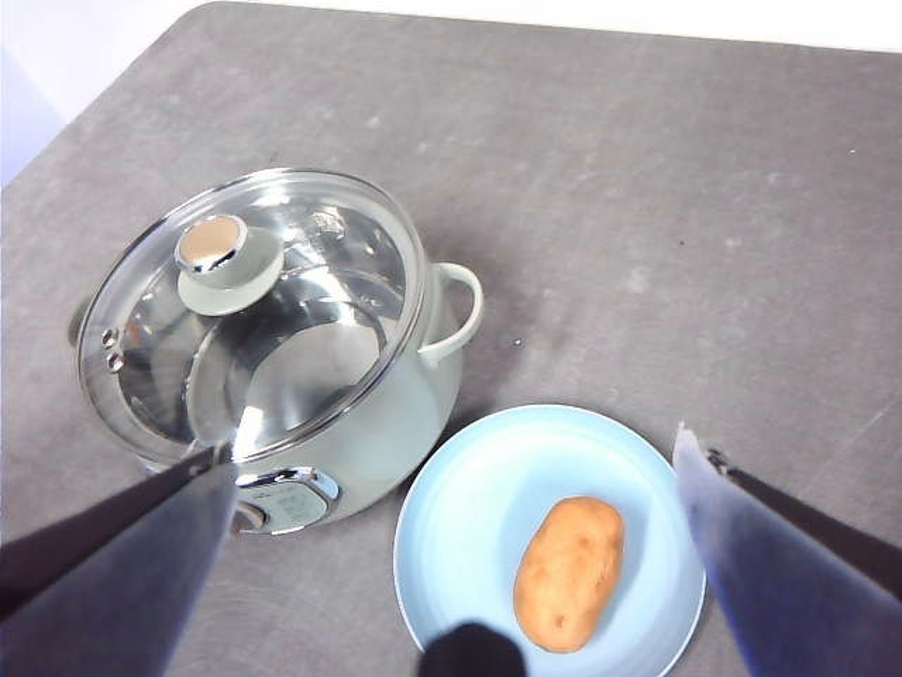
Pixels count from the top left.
Suppose a camera move to centre the lid is too small. Which side of centre will the lid still be on, right or left?
Answer: Left.
Pulling the lid toward the side edge of the photo it's farthest from: right or left?
Answer: Right.
If this photo were converted to a disparity image with closer points shown lighter, which would be lighter, the lid or the potato?
Answer: The potato.
Would the lens need a shorter focus distance for the lid than for the potato?
Answer: No.
